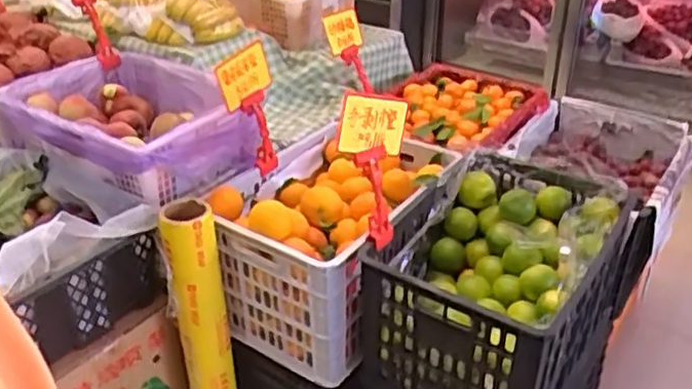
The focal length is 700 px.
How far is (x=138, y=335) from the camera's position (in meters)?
1.396

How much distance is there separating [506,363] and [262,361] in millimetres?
587

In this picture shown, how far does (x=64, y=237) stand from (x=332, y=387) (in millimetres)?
614

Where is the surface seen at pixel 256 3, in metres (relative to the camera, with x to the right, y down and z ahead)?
(-0.214, -0.456, 1.674)

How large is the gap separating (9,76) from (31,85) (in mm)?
65

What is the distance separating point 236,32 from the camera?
163.3cm

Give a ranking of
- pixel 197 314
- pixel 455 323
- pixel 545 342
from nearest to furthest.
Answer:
1. pixel 545 342
2. pixel 455 323
3. pixel 197 314

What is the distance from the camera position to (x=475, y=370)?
122.5 cm

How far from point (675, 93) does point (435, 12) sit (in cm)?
104.2

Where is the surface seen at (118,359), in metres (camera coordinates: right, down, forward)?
(-0.449, 0.327, 1.380)

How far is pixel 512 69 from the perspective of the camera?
2.274 m

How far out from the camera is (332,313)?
4.348 ft

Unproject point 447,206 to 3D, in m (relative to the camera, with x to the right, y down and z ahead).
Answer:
(0.208, 0.025, 1.458)

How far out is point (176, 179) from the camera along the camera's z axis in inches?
52.07

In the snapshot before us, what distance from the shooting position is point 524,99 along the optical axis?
1.630 metres

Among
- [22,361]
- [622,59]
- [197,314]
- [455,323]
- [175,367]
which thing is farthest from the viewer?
[622,59]

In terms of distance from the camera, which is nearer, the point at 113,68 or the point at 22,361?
the point at 22,361

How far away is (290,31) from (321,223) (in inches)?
20.26

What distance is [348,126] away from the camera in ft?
3.885

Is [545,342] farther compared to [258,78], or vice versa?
[258,78]

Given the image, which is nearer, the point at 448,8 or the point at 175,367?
the point at 175,367

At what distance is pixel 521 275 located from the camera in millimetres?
1321

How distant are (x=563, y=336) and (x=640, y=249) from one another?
422 millimetres
